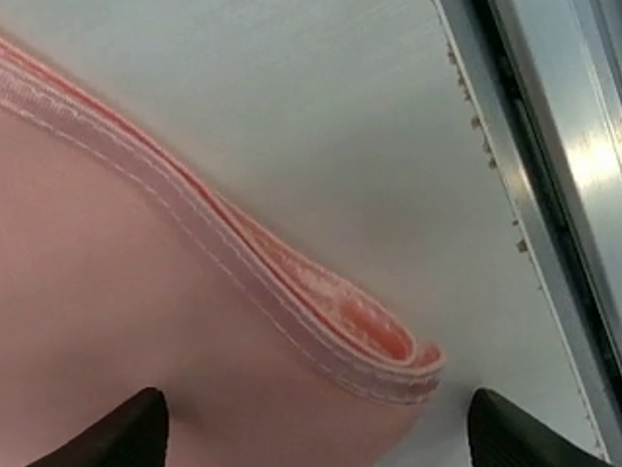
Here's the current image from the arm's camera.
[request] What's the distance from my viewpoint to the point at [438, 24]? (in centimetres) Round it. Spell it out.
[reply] Twelve centimetres.
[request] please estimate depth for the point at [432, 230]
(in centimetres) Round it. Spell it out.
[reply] Thirteen centimetres.
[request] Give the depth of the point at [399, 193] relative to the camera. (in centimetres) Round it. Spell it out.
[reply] Thirteen centimetres.
